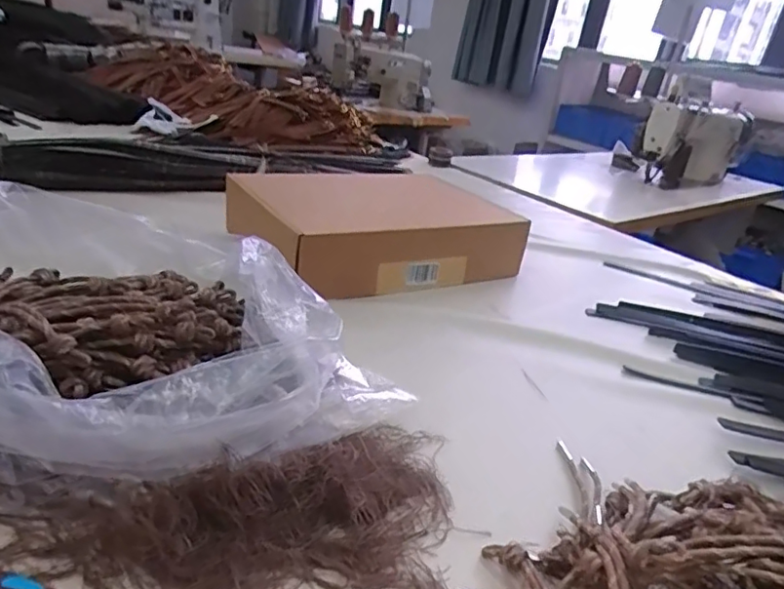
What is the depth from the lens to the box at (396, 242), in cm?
84.2
